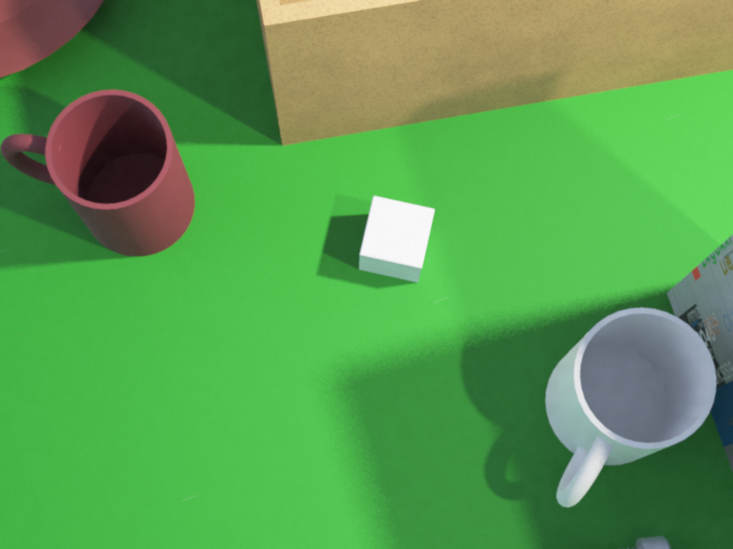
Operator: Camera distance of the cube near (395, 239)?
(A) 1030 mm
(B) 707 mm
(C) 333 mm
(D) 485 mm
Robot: (B) 707 mm
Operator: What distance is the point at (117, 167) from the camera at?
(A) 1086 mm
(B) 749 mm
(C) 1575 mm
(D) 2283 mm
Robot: (B) 749 mm
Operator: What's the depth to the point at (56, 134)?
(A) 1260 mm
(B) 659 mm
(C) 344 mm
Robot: (B) 659 mm
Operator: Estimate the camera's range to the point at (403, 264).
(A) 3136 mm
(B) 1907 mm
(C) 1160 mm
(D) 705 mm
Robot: (D) 705 mm
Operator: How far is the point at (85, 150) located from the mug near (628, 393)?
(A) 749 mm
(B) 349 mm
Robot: (B) 349 mm
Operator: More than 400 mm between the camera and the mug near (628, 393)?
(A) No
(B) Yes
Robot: (B) Yes
